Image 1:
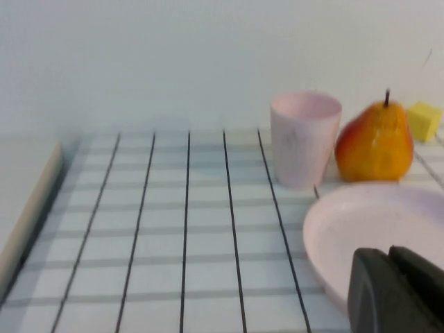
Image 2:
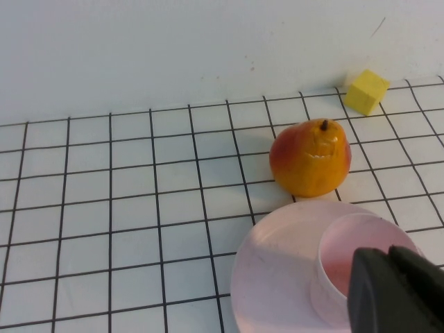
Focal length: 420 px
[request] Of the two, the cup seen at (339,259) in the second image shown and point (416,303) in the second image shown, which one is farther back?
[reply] The cup seen at (339,259) in the second image shown.
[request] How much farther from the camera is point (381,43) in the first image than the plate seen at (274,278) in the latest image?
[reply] 14.2 cm.
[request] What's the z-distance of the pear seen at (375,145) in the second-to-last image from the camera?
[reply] Approx. 44.4 cm.
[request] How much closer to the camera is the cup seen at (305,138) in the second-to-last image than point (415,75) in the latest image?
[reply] 14.2 cm.
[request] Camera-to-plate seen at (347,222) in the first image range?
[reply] Approx. 42.1 cm.
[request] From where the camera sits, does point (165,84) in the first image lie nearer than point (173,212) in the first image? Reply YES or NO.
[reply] NO.
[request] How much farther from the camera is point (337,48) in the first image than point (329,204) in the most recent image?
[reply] 10.1 cm.
